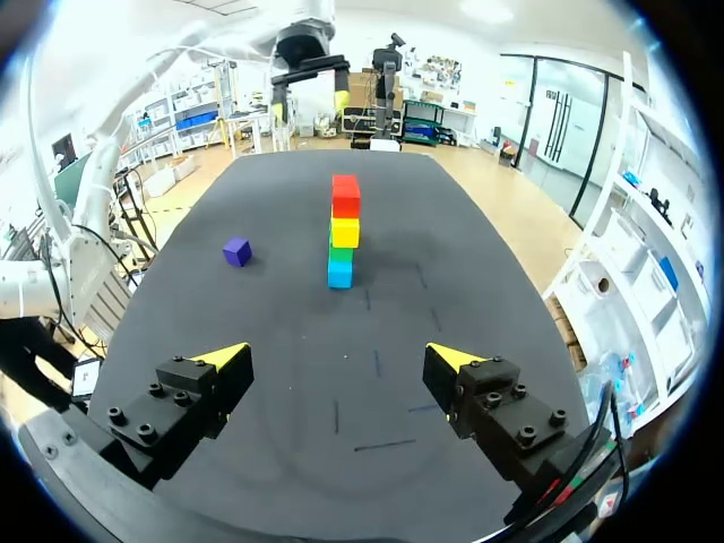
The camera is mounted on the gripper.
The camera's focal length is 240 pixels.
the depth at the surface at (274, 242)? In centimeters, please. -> Looks like 38.0 centimeters.
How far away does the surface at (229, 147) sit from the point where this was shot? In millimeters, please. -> Its depth is about 3492 millimeters.
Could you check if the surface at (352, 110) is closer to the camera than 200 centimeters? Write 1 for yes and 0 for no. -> 0
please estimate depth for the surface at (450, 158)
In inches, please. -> It's about 126.6 inches away.
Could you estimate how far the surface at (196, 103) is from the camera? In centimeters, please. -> Maybe 309.1 centimeters.
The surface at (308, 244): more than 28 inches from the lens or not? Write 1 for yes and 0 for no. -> 0
